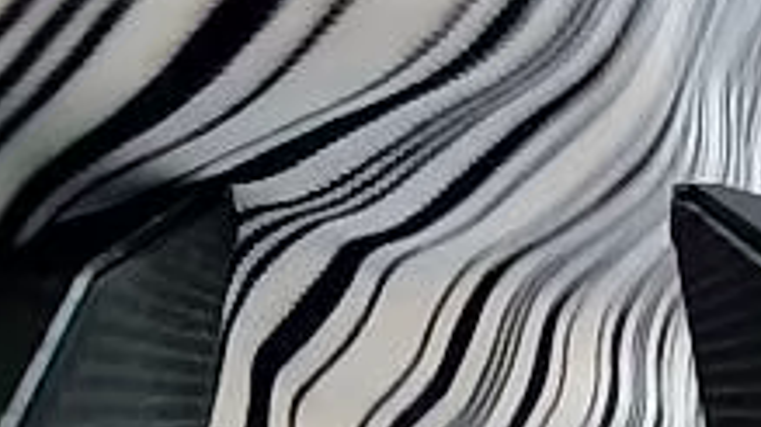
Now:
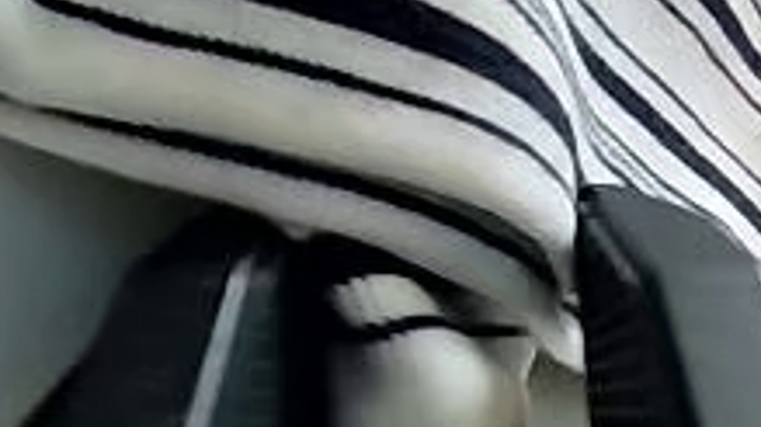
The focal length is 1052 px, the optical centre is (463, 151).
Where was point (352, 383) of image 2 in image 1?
moved
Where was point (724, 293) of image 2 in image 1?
on the gripper
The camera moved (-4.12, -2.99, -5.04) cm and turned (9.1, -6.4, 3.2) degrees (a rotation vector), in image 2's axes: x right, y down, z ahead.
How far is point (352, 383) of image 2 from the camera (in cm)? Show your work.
Same point in image 1: it moved, so can't triangulate
Depth ~ 8.0 cm
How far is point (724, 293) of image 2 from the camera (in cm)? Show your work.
Same point in image 1: it moves with the camera, so can't triangulate
Depth ~ 7.1 cm
